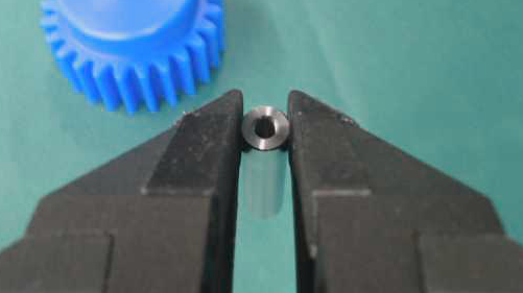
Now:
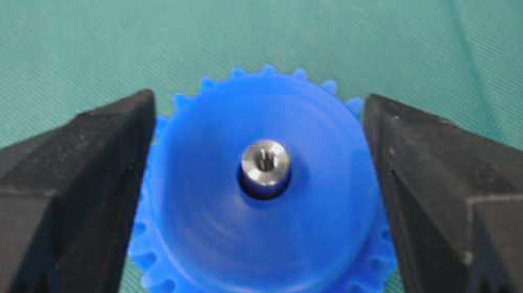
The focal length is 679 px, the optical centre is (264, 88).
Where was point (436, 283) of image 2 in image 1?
on the gripper
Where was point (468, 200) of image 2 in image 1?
on the gripper
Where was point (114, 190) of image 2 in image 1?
on the gripper
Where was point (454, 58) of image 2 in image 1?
out of view
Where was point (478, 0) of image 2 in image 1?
out of view
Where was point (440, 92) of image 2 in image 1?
out of view
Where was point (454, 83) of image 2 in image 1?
out of view
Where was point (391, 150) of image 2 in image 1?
on the gripper
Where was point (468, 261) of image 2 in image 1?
on the gripper
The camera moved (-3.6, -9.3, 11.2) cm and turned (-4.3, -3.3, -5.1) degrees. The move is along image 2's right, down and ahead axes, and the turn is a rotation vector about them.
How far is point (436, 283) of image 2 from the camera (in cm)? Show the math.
Same point in image 1: it moves with the camera, so can't triangulate
Depth by eye ≈ 11.9 cm
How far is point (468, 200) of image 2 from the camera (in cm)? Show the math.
Same point in image 1: it moves with the camera, so can't triangulate
Depth by eye ≈ 9.9 cm
